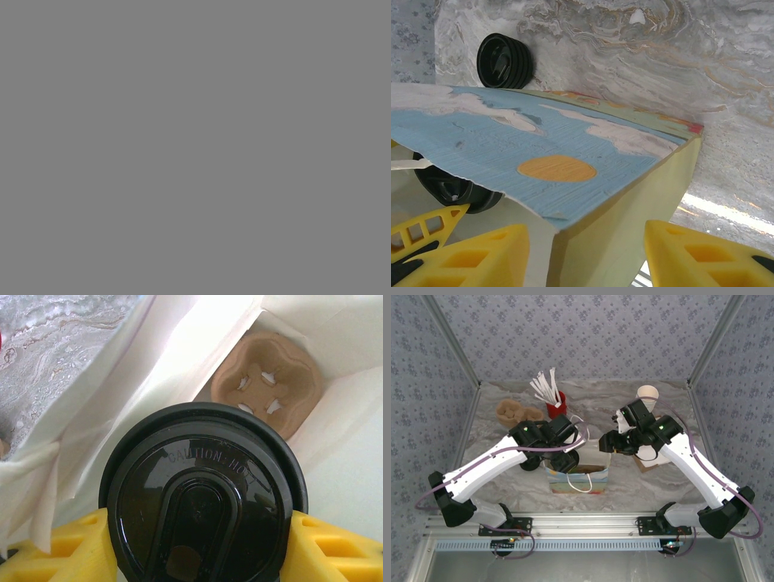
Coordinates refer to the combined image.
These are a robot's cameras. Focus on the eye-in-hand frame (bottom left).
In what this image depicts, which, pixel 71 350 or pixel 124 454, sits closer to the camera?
pixel 124 454

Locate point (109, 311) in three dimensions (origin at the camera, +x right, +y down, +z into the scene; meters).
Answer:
(-0.110, -0.164, 0.300)

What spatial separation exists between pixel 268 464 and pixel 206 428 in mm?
26

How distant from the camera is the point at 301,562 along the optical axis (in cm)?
7.2

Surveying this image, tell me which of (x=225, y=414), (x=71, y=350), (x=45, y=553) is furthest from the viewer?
(x=71, y=350)

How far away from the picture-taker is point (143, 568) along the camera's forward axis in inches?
3.43

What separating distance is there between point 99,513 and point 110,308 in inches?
11.73

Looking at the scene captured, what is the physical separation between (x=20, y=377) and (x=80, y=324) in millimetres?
111

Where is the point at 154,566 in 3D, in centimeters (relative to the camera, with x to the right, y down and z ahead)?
(-1.4, 4.6, 8.4)

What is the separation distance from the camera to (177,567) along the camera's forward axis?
0.09 metres

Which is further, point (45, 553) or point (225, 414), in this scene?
point (225, 414)

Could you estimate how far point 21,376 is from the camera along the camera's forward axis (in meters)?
0.32

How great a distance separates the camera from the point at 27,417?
0.32 m

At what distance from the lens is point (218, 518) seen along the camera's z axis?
86 mm

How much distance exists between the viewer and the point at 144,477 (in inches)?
3.42

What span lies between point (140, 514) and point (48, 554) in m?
0.03

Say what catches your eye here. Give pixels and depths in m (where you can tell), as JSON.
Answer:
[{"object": "takeout coffee", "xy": [203, 498], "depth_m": 0.086}, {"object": "brown pulp cup carrier", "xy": [269, 382]}]

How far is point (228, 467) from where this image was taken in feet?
0.28
